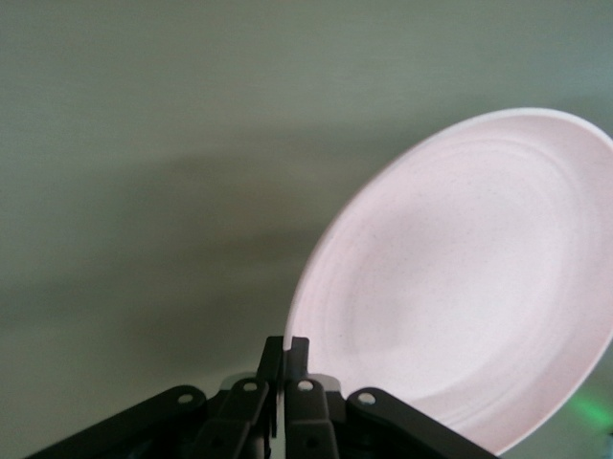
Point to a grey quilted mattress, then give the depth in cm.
not visible
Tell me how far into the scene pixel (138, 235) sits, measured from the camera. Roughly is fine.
31 cm
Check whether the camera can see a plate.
yes
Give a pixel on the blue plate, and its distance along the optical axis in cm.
not in this picture
